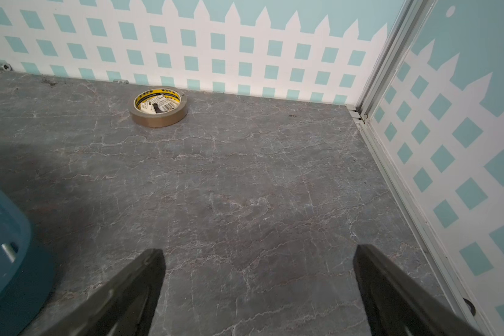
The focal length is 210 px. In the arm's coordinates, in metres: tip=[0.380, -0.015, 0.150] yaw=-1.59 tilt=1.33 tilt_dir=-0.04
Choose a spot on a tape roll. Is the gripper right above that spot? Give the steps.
Tape roll: at (168, 97)
Spot straight below the gripper: (244, 332)
Error right in the image: about -0.173 m
Error up in the image: about 0.329 m
Image right, in the arm's axes = (cos(yaw), sin(yaw)) = (cos(-1.59), sin(-1.59)) = (-0.019, -1.000)
Image up, in the arm's axes = (-sin(yaw), cos(yaw)) = (1.000, -0.019)
Move = error right * image right + error up * image up = -0.173 * (-0.019, -1.000) + 0.329 * (1.000, -0.019) = (0.332, 0.167) m
Goal = tip + move = (0.380, -0.015) + (0.332, 0.167) = (0.712, 0.152) m
Length of the move = sqrt(0.332^2 + 0.167^2) = 0.372 m
Lined up (within 0.02 m)? 0.372 >= 0.02, so no
